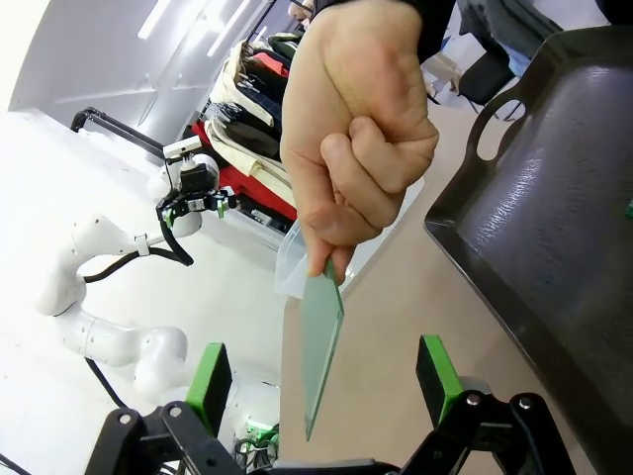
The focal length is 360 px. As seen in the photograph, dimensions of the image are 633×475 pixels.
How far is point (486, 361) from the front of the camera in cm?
27.1

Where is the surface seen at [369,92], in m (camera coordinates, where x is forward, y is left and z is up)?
(0.161, -0.025, 0.074)

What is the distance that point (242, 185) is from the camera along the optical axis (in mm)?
1948

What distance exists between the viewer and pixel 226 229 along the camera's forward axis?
6.389ft

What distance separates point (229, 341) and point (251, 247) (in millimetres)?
549

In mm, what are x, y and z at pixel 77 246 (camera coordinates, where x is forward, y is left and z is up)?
(702, 556, -2)

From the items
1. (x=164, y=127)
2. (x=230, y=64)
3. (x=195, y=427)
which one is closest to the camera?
(x=195, y=427)

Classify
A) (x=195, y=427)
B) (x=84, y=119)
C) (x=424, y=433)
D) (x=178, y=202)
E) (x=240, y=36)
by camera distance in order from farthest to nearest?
(x=240, y=36) → (x=84, y=119) → (x=178, y=202) → (x=424, y=433) → (x=195, y=427)

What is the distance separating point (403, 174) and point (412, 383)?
9.78 inches

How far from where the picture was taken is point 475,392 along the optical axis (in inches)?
3.83

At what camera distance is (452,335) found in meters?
0.328

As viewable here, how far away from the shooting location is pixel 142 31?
94.78 inches

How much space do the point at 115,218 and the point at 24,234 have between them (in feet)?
2.287

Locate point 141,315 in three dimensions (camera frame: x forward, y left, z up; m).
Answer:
(1.853, 1.001, -0.396)

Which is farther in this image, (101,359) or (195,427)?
(101,359)

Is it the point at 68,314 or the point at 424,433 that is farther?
the point at 68,314

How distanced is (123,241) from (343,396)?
2.085 feet

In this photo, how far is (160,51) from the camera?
3.036 metres

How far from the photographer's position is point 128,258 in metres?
0.807

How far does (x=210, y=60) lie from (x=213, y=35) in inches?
29.48

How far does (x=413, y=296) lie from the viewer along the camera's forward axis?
425 mm

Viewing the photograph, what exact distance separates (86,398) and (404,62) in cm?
304.0

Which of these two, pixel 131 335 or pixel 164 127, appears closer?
pixel 131 335
